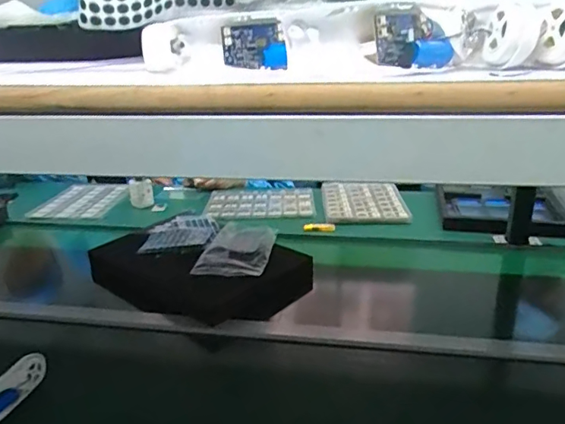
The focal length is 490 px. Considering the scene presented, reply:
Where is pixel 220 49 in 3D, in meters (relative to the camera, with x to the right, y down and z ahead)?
(-0.056, -0.147, 0.445)

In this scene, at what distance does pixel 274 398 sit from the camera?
1.143 m

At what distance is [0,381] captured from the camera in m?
0.695

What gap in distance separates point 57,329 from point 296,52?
0.815 meters

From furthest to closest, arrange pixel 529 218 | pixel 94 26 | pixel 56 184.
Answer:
pixel 56 184, pixel 529 218, pixel 94 26

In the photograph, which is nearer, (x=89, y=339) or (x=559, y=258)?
(x=89, y=339)

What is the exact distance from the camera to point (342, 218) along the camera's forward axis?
1.375m

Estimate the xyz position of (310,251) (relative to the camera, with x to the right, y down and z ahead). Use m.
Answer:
(0.069, 0.098, 1.227)

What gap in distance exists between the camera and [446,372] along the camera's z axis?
1.142 m

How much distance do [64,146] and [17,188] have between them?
1532 mm

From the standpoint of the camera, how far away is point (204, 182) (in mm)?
1665

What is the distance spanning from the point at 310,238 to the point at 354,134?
0.295m

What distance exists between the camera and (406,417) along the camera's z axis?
1.347 m

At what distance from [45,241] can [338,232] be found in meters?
0.824

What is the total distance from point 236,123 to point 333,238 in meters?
1.018

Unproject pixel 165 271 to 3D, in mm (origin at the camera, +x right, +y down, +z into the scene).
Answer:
(-273, 139, 1144)

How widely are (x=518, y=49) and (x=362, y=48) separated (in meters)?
0.124

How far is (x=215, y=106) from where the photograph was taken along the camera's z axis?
308 millimetres

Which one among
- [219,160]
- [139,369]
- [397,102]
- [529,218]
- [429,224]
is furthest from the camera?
[429,224]

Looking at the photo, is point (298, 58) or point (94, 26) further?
point (94, 26)

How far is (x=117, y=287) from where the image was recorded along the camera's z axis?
1.228 meters

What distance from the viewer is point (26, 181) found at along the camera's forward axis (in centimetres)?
168.3

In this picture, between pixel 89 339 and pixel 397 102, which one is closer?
pixel 397 102
